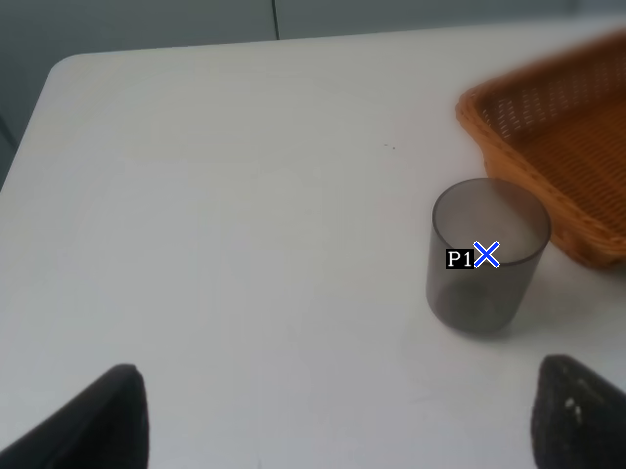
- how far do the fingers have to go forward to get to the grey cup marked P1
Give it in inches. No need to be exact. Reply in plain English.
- It's 9 in.
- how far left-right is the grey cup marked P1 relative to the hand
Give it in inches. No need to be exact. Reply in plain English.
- For the grey cup marked P1: 5 in right.
